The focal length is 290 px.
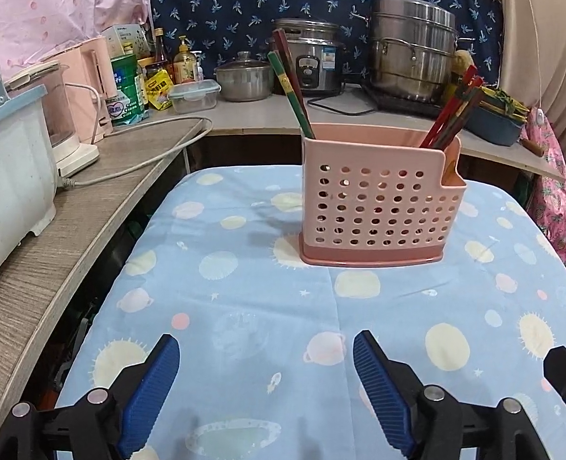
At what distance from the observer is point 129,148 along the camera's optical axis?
48.9 centimetres

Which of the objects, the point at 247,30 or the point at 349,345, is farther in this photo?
the point at 247,30

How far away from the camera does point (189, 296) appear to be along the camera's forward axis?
11.49 inches

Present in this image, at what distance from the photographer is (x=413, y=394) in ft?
0.229

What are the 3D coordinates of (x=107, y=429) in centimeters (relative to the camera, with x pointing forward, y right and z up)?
(5.3, -4.6, -5.2)

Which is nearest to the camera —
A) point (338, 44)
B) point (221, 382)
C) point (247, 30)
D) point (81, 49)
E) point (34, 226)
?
point (221, 382)

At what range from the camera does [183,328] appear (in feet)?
0.855

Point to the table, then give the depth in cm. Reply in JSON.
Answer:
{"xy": [264, 328], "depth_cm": 26.3}

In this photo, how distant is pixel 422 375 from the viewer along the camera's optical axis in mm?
216

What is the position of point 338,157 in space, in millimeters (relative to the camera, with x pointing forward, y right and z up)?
(254, 50, 65)

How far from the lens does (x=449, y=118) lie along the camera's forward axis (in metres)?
0.237

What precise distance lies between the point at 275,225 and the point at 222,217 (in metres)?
0.077

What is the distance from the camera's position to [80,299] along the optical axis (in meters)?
0.437

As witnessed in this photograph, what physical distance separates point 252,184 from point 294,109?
25.1 cm

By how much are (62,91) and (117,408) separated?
0.597 m

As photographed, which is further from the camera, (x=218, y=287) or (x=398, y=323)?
(x=218, y=287)

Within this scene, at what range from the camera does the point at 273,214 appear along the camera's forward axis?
0.410 meters
